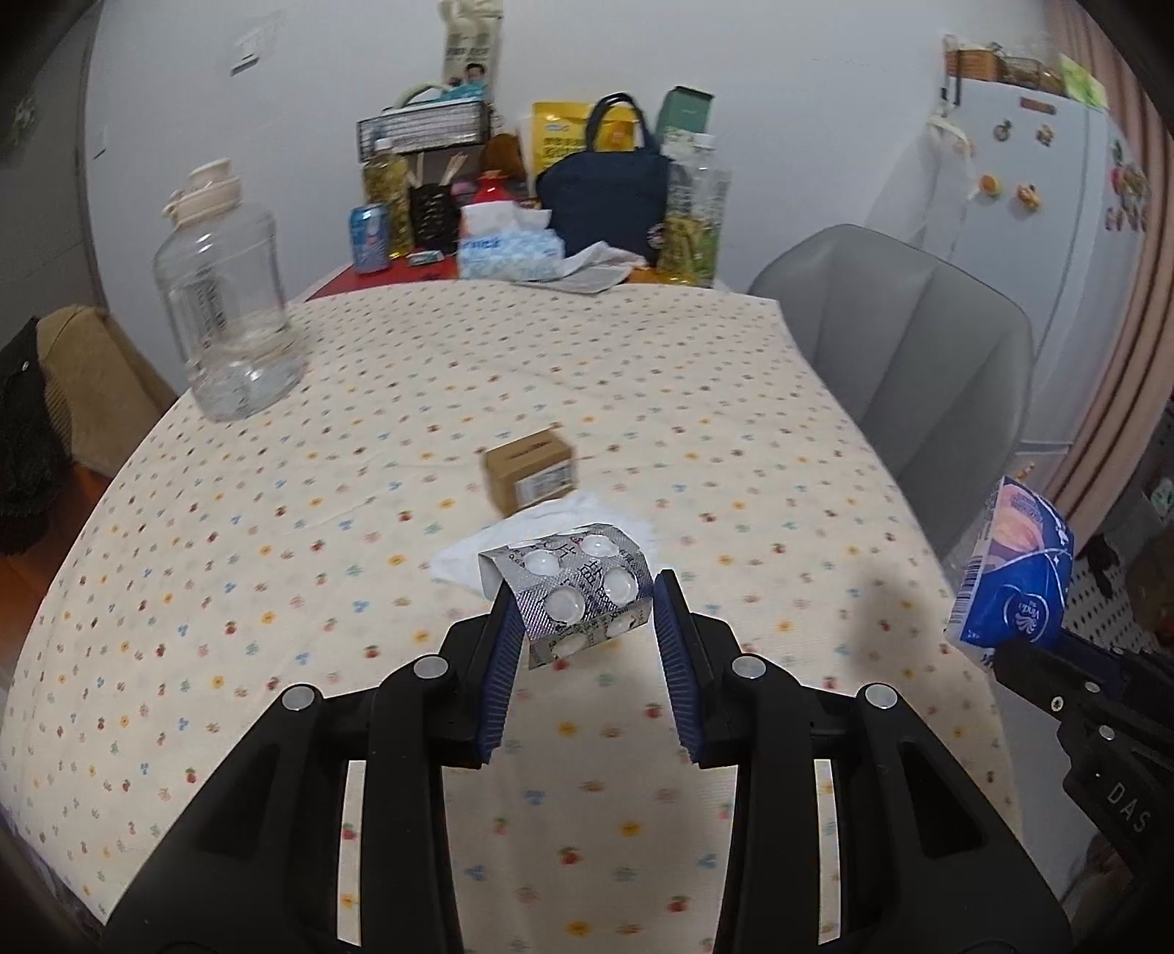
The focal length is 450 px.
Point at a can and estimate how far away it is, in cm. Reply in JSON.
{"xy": [368, 220], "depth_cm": 56.3}
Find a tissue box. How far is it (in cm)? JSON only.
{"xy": [511, 256], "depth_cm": 53.0}
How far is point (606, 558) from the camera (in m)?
0.122
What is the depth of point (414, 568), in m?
0.220
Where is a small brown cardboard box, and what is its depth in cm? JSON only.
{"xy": [527, 472], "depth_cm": 23.8}
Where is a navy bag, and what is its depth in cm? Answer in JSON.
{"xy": [601, 197], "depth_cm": 58.7}
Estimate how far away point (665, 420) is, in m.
0.333
